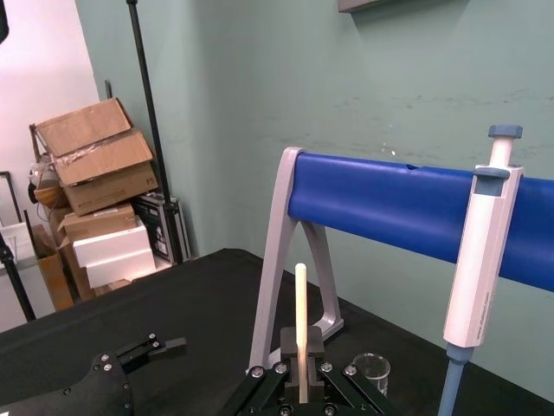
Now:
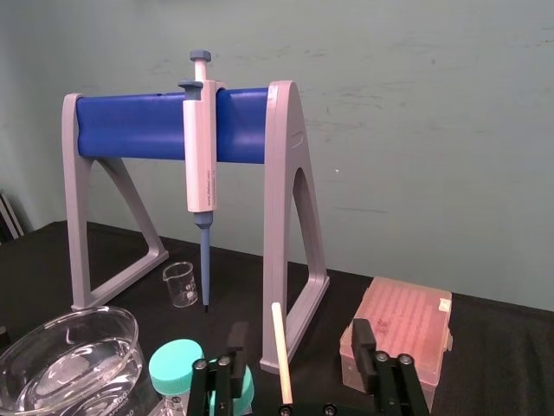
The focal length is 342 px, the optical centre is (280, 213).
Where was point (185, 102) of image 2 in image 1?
[477, 196]
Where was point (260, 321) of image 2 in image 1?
out of view
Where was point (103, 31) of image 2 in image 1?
[296, 67]
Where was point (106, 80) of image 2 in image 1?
[289, 113]
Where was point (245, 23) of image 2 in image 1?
[466, 62]
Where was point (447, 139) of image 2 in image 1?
out of view
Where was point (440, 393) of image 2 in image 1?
out of view
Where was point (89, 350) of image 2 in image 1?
out of view
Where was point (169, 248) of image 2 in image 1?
[344, 315]
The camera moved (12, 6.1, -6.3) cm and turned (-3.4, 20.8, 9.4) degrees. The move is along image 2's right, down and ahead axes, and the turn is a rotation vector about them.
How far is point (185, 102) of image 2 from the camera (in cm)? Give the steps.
Same point in image 1: (477, 196)
Lens distortion: small
With the camera's turn undone = (477, 196) rotated by (3.4, -20.8, -9.4) degrees = (330, 160)
Shift in x = 330 - 185 = 145 px
Pixels from centre = 330 - 280 = 50 px
Depth = (focal length * move right - pixels from centre * move ahead) / shift = (342 * 12 - 50 * (-6.3)) / 145 = (4104 - (-315)) / 145 = 4419 / 145 = 30.5 cm
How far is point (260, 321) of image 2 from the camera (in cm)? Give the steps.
Same point in image 1: out of view, so can't triangulate
Estimated depth ~ 42.2 cm
